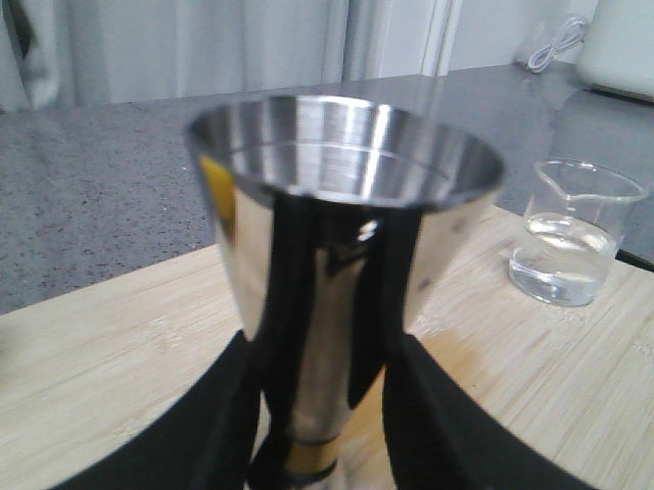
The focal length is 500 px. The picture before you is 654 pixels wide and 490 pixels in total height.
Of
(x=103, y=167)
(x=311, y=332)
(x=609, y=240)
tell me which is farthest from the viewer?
(x=103, y=167)

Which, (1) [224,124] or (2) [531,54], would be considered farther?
(2) [531,54]

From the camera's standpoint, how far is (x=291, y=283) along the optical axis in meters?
0.07

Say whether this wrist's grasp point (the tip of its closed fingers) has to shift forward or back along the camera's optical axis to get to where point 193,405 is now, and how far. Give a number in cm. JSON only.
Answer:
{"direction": "back", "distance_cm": 3.5}

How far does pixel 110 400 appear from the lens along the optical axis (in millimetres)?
170

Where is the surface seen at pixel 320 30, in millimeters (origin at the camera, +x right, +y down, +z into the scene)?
(-10, -263, 684)

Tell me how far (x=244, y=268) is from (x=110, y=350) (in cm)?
14.1

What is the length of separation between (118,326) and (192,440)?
0.14 m

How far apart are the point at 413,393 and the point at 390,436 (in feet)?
0.07

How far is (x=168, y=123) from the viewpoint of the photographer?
0.49m

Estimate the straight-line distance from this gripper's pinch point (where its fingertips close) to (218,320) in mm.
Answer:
107

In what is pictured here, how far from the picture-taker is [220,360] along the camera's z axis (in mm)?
95

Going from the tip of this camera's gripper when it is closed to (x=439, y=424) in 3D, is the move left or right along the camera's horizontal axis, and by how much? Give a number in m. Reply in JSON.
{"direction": "right", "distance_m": 0.019}

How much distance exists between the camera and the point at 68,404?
0.546ft

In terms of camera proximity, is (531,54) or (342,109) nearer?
(342,109)

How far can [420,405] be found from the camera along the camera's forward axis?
95mm

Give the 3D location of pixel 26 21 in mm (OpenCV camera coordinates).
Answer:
(-264, -177, 445)

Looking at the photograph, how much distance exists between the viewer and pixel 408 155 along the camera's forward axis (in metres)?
0.10

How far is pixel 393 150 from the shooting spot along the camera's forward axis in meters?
0.10

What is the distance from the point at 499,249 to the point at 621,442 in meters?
0.13

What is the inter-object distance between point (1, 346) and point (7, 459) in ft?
0.17

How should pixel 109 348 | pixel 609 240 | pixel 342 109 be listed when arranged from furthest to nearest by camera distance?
pixel 609 240 → pixel 109 348 → pixel 342 109

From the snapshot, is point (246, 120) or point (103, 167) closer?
point (246, 120)

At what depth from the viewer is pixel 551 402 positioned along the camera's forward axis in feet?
0.63

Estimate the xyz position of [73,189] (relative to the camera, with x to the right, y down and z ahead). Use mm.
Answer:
(-171, -23, 341)

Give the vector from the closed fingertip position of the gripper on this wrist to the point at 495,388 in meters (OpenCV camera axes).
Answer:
(0.065, 0.030, 0.078)
